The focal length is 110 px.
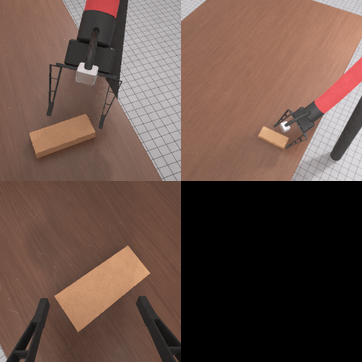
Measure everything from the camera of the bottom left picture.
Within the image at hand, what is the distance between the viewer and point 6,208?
17.6 cm

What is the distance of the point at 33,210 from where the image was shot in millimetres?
183

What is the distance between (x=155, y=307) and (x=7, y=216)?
27.0 cm

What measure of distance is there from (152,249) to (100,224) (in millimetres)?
99

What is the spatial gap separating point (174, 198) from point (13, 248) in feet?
1.034

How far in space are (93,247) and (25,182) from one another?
164 mm

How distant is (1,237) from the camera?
16.4 cm

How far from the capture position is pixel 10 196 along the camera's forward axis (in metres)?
0.182

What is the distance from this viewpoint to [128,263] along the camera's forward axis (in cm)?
16.7

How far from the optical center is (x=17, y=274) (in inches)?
6.14

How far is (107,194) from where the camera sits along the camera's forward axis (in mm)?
216

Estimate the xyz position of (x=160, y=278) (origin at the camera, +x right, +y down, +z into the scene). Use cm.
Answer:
(11.3, 1.2, 19.4)

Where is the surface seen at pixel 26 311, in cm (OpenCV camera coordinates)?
(-8.5, 5.3, 14.8)

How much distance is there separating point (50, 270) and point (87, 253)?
63 millimetres

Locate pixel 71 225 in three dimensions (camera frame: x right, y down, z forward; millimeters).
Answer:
(-32, -76, 188)

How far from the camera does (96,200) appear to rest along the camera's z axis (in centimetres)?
20.8

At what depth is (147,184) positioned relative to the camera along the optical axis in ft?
0.784

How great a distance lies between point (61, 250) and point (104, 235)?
3.01 inches
